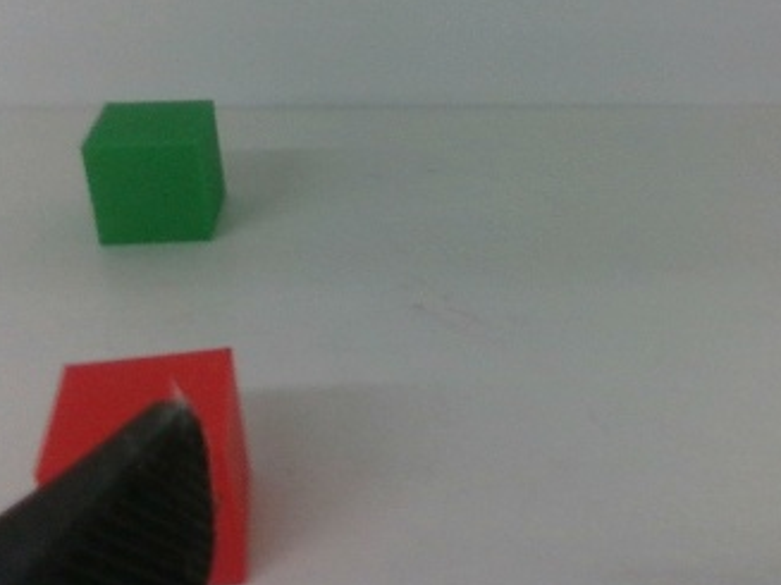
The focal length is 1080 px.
(1) Give the along-axis distance from the fingertip plane to the green cube.
Solution: 36.9 cm
(2) left/right distance from the fingertips to the green cube
Solution: left 15.9 cm
